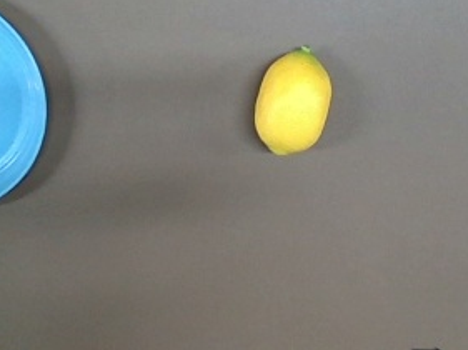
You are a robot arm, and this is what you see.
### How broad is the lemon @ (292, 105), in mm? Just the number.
61

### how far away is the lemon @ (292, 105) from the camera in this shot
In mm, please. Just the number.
528

